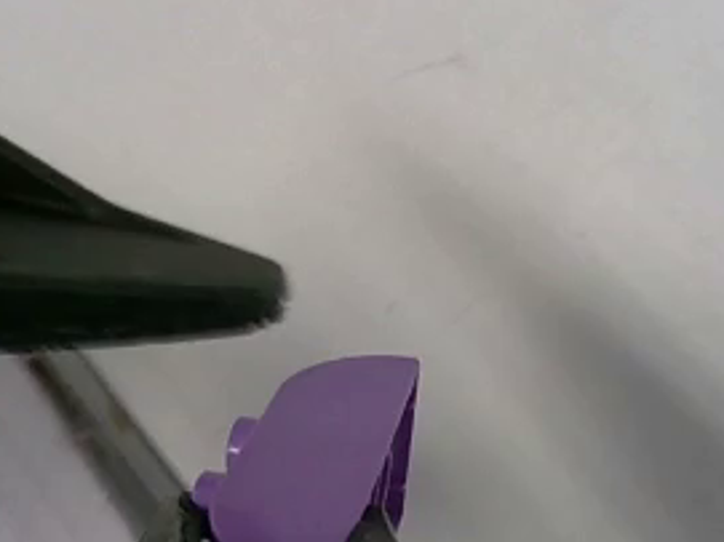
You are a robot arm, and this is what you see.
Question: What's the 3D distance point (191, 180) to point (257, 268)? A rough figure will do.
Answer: The estimated distance from point (257, 268) to point (191, 180) is 27cm.

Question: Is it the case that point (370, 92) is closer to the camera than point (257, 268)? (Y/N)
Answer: N

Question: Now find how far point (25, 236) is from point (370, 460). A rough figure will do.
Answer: The real-world distance between point (370, 460) and point (25, 236) is approximately 6cm.

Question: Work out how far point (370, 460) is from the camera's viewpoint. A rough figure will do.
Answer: Measured from the camera, point (370, 460) is 15cm away.

